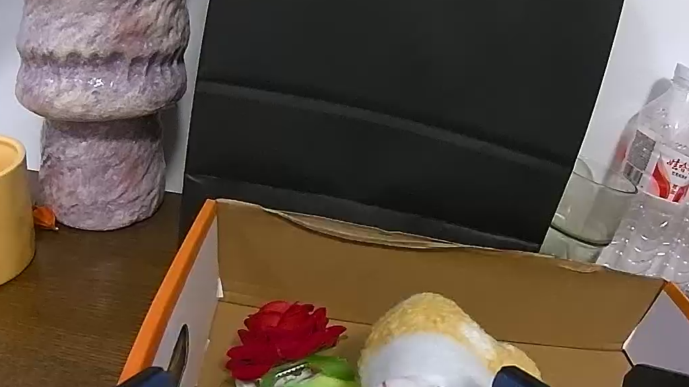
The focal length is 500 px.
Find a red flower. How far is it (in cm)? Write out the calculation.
Position in the image: (281, 332)
Endpoints: (227, 356), (325, 312)
Apparent span = sqrt((325 - 227)^2 + (356 - 312)^2) = 107 px
Actual span: about 5.3 cm
Distance from the camera = focal length * actual span / apparent span = 500 * 5.3 / 107 = 24.8 cm
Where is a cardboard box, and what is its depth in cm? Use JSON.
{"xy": [584, 320], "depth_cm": 32.2}
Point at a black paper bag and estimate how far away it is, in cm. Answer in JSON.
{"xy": [415, 7], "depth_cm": 27.5}
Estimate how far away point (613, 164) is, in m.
0.423
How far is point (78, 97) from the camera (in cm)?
28.7
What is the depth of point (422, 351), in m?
0.183
